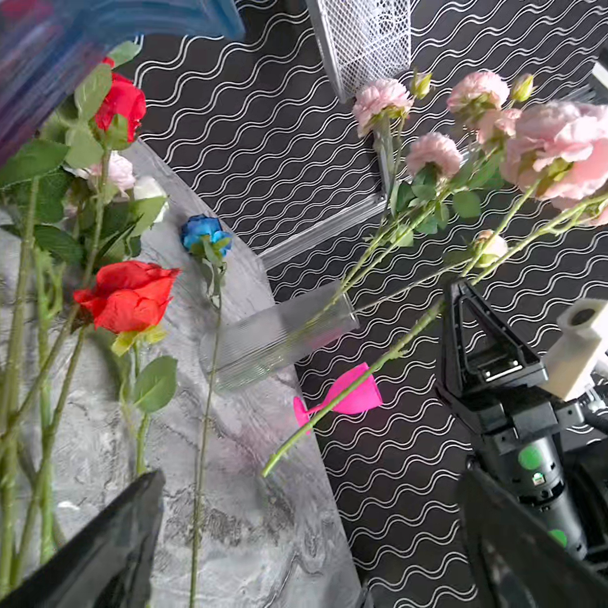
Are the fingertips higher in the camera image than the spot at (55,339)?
No.
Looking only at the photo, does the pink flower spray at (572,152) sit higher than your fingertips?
Yes.
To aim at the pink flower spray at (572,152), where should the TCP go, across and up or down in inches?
Right by 8 in / up by 2 in.
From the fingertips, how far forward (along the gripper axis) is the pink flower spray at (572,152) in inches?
Around 8 in.
